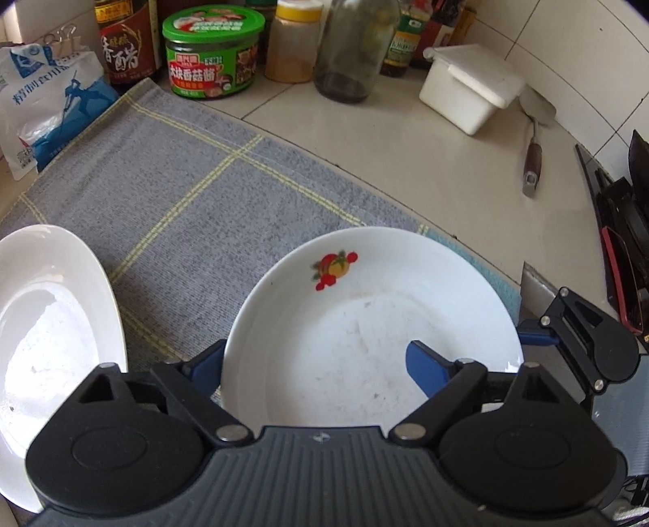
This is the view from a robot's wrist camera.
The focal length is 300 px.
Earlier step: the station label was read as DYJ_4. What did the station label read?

The station label read DYJ_4.

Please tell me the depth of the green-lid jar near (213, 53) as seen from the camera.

0.210 m

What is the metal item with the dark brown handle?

A spatula-like serving utensil.

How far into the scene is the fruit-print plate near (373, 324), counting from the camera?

0.169 m

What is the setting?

A tiled kitchen counter.

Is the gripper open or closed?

The gripper is open.

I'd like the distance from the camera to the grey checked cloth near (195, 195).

0.203 m

